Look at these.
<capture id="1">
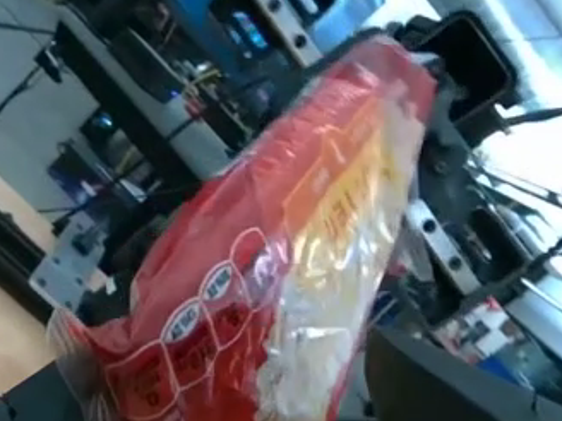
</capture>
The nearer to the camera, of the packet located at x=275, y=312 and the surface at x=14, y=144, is the packet located at x=275, y=312.
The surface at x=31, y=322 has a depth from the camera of 43.9cm.
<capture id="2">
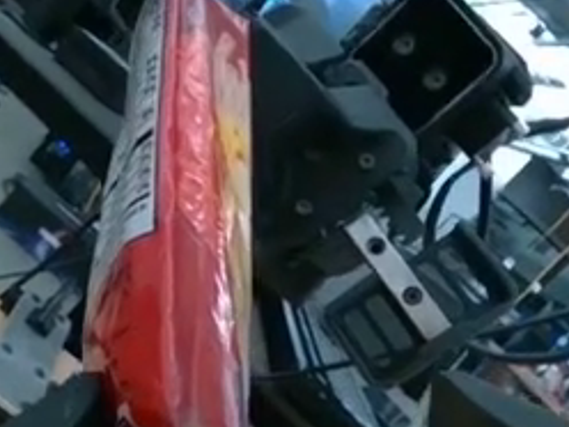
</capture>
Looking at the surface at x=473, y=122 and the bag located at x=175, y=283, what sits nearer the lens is the bag located at x=175, y=283.
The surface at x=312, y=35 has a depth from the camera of 25.9cm.
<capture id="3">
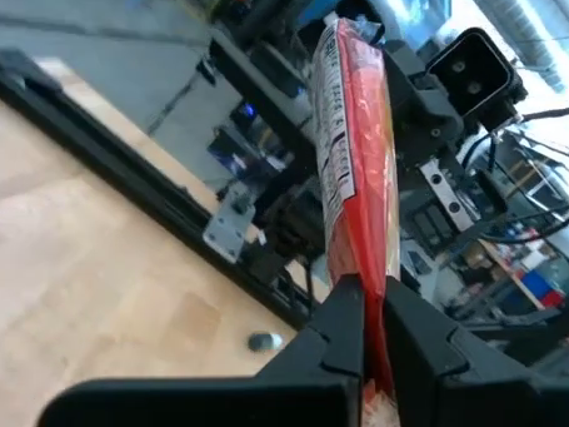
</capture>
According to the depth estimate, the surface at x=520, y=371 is 5.6cm from the camera.
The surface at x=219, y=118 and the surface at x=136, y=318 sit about 339.6cm from each other.
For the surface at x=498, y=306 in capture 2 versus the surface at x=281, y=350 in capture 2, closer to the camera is the surface at x=498, y=306 in capture 2.
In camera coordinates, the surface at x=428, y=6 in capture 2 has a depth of 27.9cm.
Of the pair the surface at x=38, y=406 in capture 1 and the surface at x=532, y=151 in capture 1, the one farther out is the surface at x=532, y=151 in capture 1.
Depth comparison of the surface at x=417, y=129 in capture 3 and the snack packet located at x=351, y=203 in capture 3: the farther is the surface at x=417, y=129 in capture 3.
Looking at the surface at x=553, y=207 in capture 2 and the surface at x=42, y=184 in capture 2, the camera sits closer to the surface at x=42, y=184 in capture 2.
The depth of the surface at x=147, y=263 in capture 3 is 42.2cm.
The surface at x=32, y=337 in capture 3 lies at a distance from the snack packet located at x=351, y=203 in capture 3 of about 27.2cm.
